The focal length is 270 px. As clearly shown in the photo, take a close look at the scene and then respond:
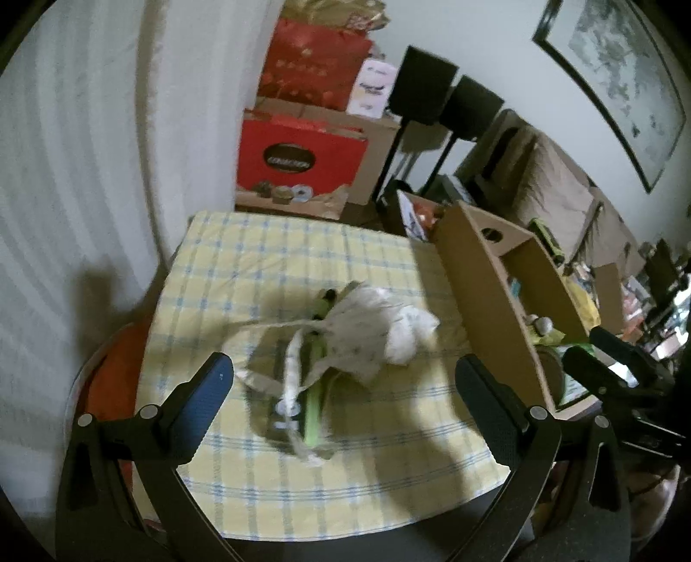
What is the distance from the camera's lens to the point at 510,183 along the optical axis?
34.37 inches

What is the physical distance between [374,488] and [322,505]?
5.1cm

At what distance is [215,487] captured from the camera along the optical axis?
154 millimetres

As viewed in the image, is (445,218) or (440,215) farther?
(440,215)

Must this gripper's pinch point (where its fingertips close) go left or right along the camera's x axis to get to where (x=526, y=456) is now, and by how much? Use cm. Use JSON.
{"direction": "right", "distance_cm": 4.9}

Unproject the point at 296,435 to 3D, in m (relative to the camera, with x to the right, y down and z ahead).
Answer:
(-0.036, 0.120, 0.179)

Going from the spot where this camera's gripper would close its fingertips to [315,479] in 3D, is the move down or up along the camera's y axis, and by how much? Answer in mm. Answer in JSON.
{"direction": "down", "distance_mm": 139}

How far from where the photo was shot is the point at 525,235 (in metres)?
0.452

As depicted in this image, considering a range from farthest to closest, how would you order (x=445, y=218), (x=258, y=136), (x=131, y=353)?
(x=258, y=136), (x=445, y=218), (x=131, y=353)

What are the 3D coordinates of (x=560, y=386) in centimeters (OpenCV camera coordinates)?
(25.2, 12.4, 21.4)

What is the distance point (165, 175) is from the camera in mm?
229

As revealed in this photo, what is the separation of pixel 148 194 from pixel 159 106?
13.1cm

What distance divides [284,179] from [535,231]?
694 millimetres

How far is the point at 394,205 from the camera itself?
76.1 cm

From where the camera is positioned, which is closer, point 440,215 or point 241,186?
point 241,186

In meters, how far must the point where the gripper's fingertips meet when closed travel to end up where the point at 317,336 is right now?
0.116

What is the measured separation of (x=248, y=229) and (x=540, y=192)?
1.015m

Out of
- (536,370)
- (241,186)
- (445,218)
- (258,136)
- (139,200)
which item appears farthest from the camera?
(241,186)

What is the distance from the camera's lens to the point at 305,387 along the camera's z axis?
0.671ft

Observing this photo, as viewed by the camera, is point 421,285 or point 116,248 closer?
point 116,248

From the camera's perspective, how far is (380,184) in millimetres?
945

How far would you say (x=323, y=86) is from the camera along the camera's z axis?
1.627 ft

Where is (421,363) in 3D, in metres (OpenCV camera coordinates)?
(0.092, 0.098, 0.293)

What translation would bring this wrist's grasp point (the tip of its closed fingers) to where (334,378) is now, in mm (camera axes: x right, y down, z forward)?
(-8, 54, 98)

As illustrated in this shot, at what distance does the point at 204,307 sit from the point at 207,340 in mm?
40

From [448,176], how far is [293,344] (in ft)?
3.593

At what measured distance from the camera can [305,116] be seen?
0.534 metres
